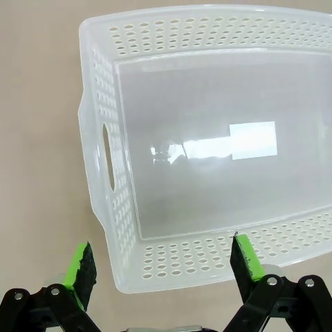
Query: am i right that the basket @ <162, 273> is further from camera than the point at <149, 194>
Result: no
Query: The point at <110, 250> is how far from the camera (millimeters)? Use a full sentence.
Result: Relative to the camera, the point at <110, 250> sits at a depth of 175 mm.
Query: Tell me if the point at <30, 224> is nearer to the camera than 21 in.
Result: yes
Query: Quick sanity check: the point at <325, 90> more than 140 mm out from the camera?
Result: yes
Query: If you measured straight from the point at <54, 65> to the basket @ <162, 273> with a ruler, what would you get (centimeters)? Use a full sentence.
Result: The Euclidean distance from the point at <54, 65> to the basket @ <162, 273> measures 22.7 cm.
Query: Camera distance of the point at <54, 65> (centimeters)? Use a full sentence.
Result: In camera coordinates, the point at <54, 65> has a depth of 22.9 cm.
